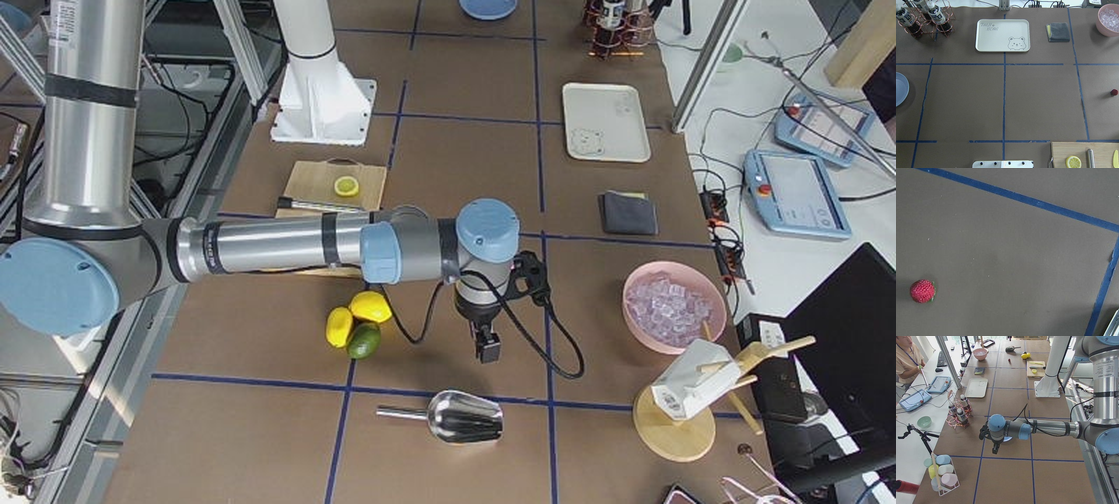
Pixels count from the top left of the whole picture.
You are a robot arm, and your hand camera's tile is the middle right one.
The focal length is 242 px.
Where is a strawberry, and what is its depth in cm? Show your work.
Location: (922, 291)
Opposite edges: (919, 280), (926, 302)
Apparent span = sqrt((926 - 919)^2 + (302 - 280)^2) = 23 px
Physical span: about 3.1 cm
Distance from the camera = focal length * physical span / apparent span = 242 * 3.1 / 23 = 32.6 cm
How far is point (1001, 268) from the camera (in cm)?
33.9
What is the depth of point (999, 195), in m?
0.338
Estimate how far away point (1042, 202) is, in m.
0.334
